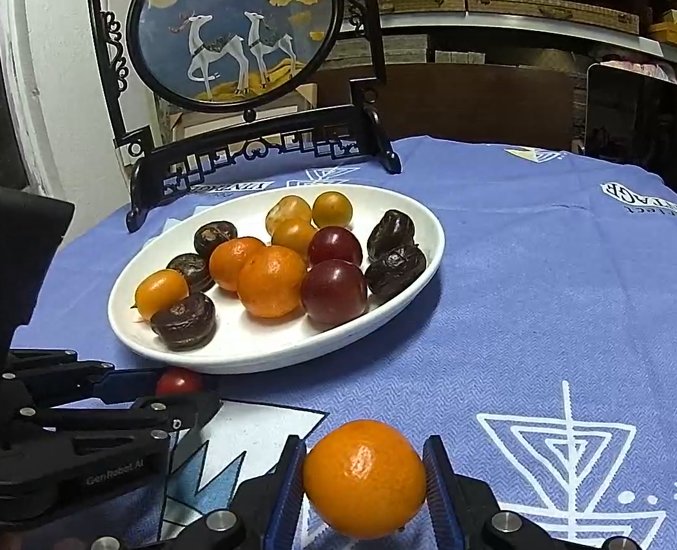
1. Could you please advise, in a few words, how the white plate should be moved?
Keep it level, lifting slowly
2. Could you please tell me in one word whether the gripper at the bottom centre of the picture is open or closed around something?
Closed
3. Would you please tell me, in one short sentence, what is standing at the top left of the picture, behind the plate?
It is a black ornamental stand holding a picture of two white deer.
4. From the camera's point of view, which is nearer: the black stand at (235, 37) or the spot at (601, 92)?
The black stand at (235, 37)
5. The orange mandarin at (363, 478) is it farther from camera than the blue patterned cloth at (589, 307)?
No
